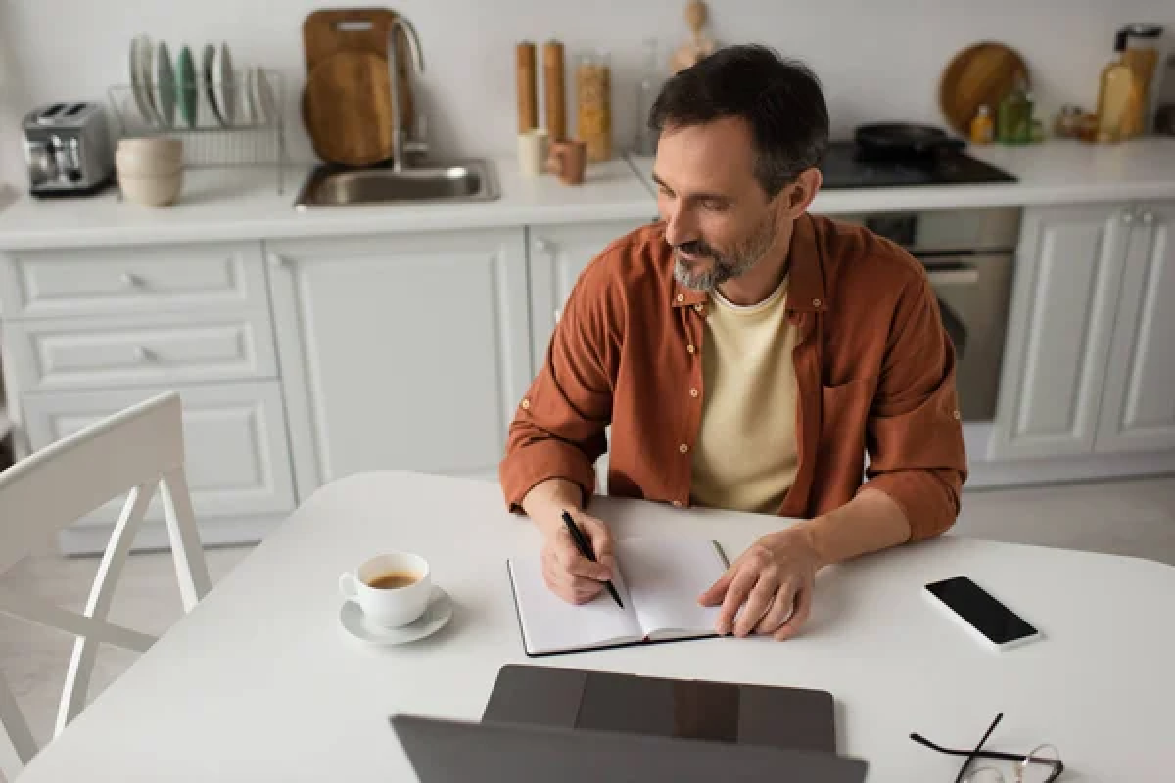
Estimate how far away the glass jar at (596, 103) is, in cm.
293.8
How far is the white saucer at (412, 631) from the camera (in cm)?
116.9
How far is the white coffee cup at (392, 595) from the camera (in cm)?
116.6
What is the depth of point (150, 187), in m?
2.570
